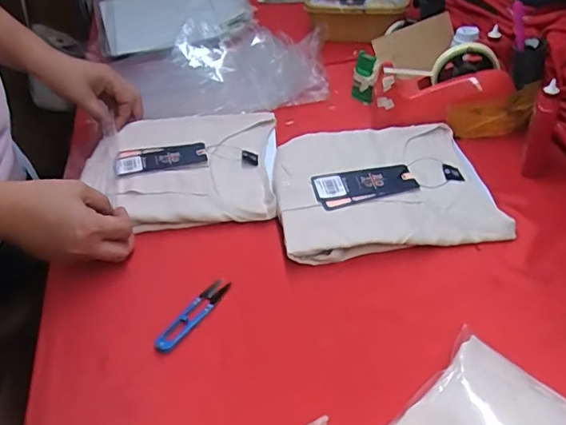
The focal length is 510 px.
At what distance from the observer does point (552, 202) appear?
2.038 ft

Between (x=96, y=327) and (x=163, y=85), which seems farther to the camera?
(x=163, y=85)

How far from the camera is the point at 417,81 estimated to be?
27.97 inches

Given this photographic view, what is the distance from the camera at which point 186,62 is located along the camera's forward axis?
0.923 m

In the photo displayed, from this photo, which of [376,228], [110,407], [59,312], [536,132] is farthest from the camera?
[536,132]

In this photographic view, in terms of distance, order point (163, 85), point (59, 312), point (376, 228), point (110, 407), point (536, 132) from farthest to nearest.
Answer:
point (163, 85) → point (536, 132) → point (376, 228) → point (59, 312) → point (110, 407)

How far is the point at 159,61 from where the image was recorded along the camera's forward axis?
93.9 cm

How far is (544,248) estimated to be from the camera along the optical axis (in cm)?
56.0

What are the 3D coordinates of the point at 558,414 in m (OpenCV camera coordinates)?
(0.208, 0.152, 0.385)

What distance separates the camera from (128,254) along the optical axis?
571 mm

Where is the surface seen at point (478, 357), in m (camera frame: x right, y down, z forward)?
(0.165, 0.122, 0.430)

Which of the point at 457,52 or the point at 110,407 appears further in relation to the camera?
the point at 457,52

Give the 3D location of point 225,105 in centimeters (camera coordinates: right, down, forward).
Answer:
(-9.5, -17.8, 84.7)

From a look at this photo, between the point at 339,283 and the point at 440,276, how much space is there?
105 millimetres

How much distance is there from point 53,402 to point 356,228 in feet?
1.107

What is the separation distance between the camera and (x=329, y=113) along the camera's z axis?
80.3 centimetres

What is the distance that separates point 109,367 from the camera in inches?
19.18

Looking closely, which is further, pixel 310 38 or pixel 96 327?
pixel 310 38

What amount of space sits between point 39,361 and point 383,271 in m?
0.347

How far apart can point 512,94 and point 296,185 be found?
1.063 ft

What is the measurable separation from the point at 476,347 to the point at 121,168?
0.468m

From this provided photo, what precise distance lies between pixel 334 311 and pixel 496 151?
0.366 metres

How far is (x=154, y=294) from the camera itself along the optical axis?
0.547 metres
